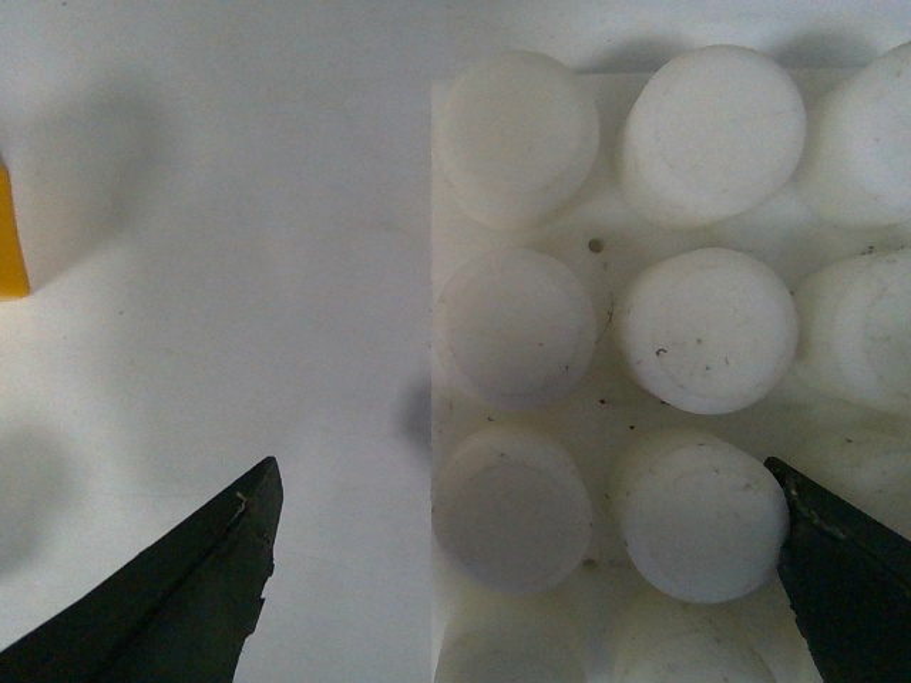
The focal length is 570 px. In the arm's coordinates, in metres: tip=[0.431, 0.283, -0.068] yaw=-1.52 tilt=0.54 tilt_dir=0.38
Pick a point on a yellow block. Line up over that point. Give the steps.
Yellow block: pixel (13, 235)
Where the gripper would land: (500, 475)
Gap right in the image: about -0.120 m
Gap up in the image: about 0.047 m
Image right, in the arm's axes = (cos(yaw), sin(yaw)) = (cos(-1.52), sin(-1.52)) = (0.051, -0.999)
Image up, in the arm's axes = (-sin(yaw), cos(yaw)) = (0.999, 0.051)
Move = gap right * image right + gap up * image up = -0.120 * (0.051, -0.999) + 0.047 * (0.999, 0.051) = (0.041, 0.122) m
Goal = tip + move = (0.431, 0.283) + (0.041, 0.122) = (0.472, 0.405) m
Length of the move = sqrt(0.041^2 + 0.122^2) = 0.129 m
Lined up already (within 0.02 m)? 0.129 >= 0.02, so no
